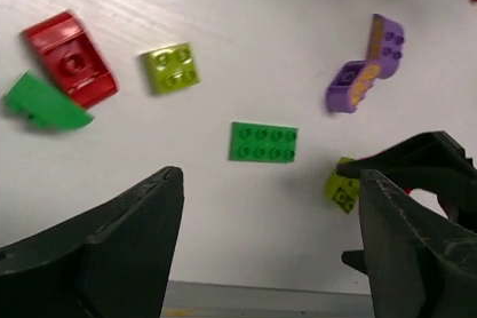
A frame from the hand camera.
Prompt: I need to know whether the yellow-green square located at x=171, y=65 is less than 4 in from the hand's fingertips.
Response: no

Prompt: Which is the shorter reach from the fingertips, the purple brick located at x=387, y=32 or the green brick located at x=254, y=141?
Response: the green brick

